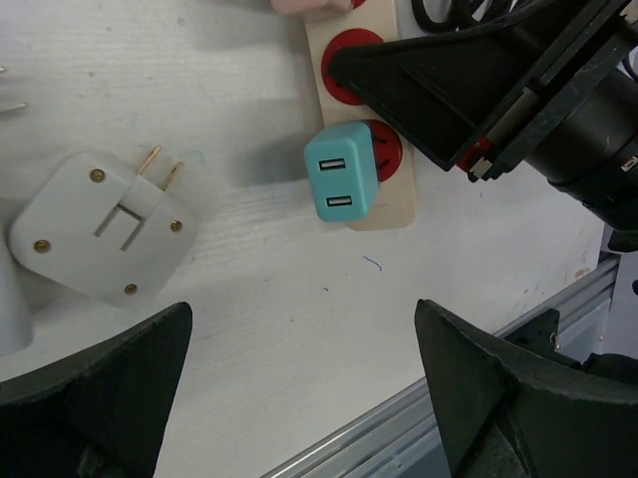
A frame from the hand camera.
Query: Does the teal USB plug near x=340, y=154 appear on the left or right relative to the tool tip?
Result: right
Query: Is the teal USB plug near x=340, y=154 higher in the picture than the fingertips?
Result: yes
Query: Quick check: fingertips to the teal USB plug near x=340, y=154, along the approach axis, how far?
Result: 6 cm
